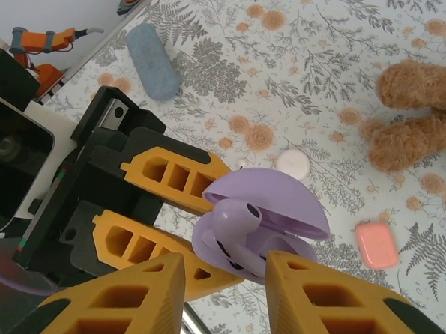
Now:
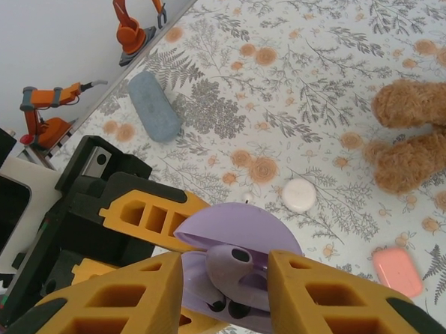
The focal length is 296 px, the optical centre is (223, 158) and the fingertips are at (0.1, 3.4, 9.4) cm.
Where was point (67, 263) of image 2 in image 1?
[87, 213]
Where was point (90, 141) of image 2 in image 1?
[108, 93]
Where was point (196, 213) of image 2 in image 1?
[225, 175]
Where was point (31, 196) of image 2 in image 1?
[54, 143]
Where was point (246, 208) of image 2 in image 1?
[276, 174]
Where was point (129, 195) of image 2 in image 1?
[151, 151]
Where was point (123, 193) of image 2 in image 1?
[145, 149]
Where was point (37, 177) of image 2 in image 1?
[55, 124]
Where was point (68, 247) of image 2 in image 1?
[85, 198]
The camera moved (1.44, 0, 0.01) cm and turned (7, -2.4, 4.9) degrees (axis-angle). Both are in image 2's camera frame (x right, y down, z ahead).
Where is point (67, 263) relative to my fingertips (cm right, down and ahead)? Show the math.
In image 1: (87, 213)
Lens distortion: small
Without the rotation = (87, 213) rotated by (-7, 2.4, -4.9) degrees = (104, 261)
Shift in x = 104 − 67 = 37 px
Pixels from centre = 104 − 223 = -119 px
Depth = (focal length × move right − pixels from centre × move ahead) ÷ shift = (296 × 1.44 − (-119) × 0.01) ÷ 37 = (426.24 − (-1.19)) ÷ 37 = 427.43 ÷ 37 = 11.6 cm
Right of the camera = (x − centre x) × depth ÷ focal length = (67 − 223) × 11.6 ÷ 296 = -6.1 cm
Down from the camera = (y − centre y) × depth ÷ focal length = (263 − 158) × 11.6 ÷ 296 = 4.1 cm
Offset = (right, down, depth) − fingertips = (-6.1, 4.1, 11.6) − (0.1, 3.4, 9.4) = (-6.2, 0.7, 2.2) cm
Between the fingers? no
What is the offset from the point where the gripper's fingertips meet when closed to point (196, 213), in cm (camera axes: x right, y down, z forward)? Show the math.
In image 1: (225, 175)
Lens distortion: small
Without the rotation = (225, 175) rotated by (-7, 2.4, -4.9) degrees = (241, 211)
Shift in x = 241 − 196 = 45 px
Pixels from centre = 241 − 223 = 18 px
Depth = (focal length × move right − pixels from centre × move ahead) ÷ shift = (296 × 1.44 − 18 × 0.01) ÷ 45 = (426.24 − 0.18) ÷ 45 = 426.06 ÷ 45 = 9.5 cm
Right of the camera = (x − centre x) × depth ÷ focal length = (196 − 223) × 9.5 ÷ 296 = -0.9 cm
Down from the camera = (y − centre y) × depth ÷ focal length = (213 − 158) × 9.5 ÷ 296 = 1.8 cm
Offset = (right, down, depth) − fingertips = (-0.9, 1.8, 9.5) − (0.1, 3.4, 9.4) = (-1.0, -1.6, 0.1) cm
Between the fingers? maybe
